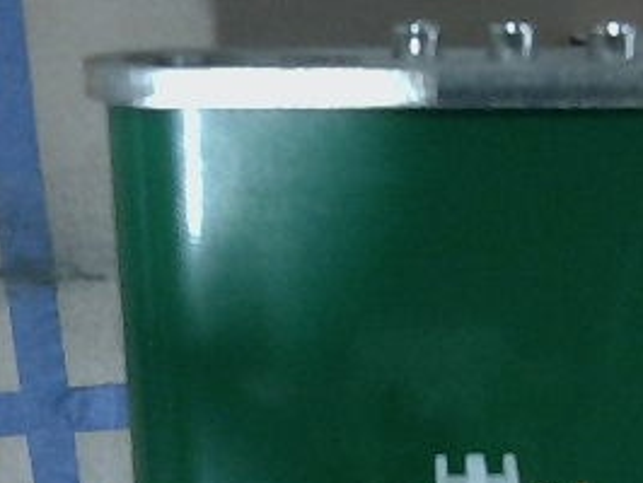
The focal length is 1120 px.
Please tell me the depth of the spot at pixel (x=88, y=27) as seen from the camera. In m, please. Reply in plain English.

From where the picture was taken, the spot at pixel (x=88, y=27) is about 0.224 meters away.

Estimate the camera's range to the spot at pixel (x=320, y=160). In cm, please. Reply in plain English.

The spot at pixel (x=320, y=160) is at a depth of 16.3 centimeters.

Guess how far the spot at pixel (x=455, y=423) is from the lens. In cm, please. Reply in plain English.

The spot at pixel (x=455, y=423) has a depth from the camera of 17.4 centimeters.

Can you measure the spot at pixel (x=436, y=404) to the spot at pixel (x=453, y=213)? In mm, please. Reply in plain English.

The spot at pixel (x=453, y=213) lies at a distance from the spot at pixel (x=436, y=404) of about 31 millimeters.

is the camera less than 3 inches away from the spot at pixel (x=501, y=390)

no

